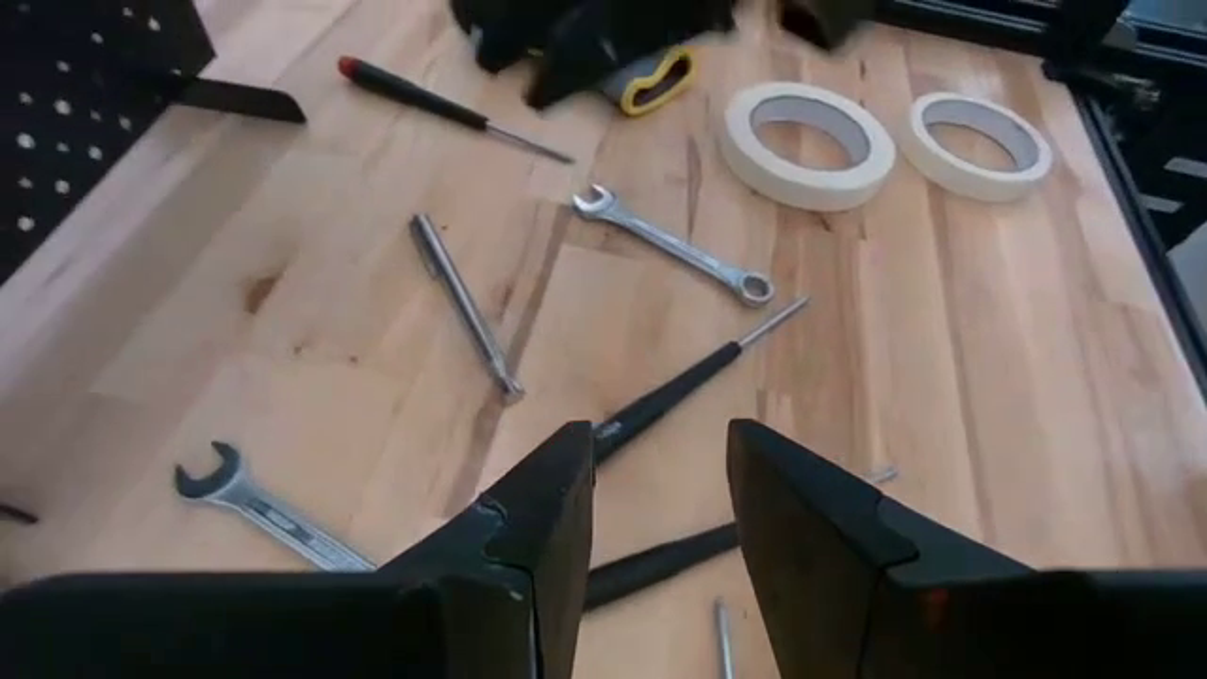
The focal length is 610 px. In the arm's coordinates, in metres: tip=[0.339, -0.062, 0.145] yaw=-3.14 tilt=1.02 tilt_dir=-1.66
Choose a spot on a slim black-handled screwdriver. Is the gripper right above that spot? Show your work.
Slim black-handled screwdriver: at (664, 398)
Going straight down, the gripper lands at: (583, 642)
Offset right in the image ≈ 0.034 m
Offset up in the image ≈ 0.102 m
Image right, in the arm's axes = (cos(yaw), sin(yaw)) = (cos(-3.14), sin(-3.14)) = (-1.000, -0.002)
Image up, in the arm's axes = (-sin(yaw), cos(yaw)) = (0.002, -1.000)
Move = offset right * image right + offset up * image up = 0.034 * (-1.000, -0.002) + 0.102 * (0.002, -1.000) = (-0.034, -0.102) m
New position = tip + move = (0.339, -0.062) + (-0.034, -0.102) = (0.305, -0.164) m
Distance to move = sqrt((-0.034)^2 + (-0.102)^2) = 0.108 m
Lined up (within 0.02 m)? 0.108 >= 0.02, so no
